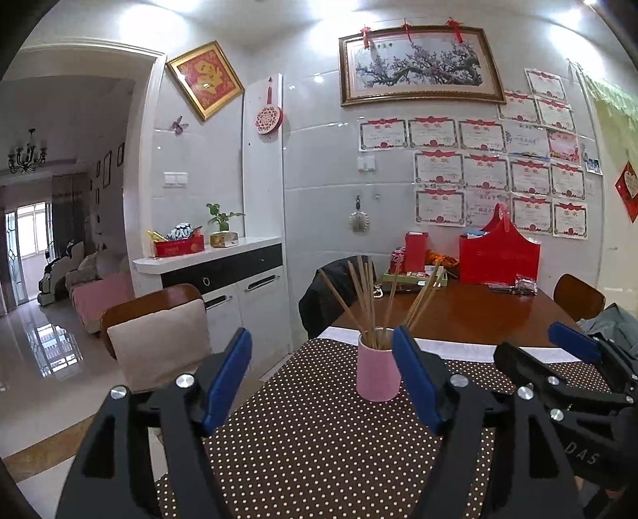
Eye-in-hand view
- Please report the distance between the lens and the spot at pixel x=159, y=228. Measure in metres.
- Approximately 1.151 m
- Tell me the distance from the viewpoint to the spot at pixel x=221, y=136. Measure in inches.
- Approximately 57.8 in
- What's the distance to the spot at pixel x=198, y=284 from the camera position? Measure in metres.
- Approximately 1.068 m
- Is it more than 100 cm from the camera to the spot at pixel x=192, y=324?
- No
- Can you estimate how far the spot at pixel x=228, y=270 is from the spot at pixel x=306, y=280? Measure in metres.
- Approximately 0.575 m
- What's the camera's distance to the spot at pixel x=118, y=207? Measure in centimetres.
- Approximately 239.6 cm
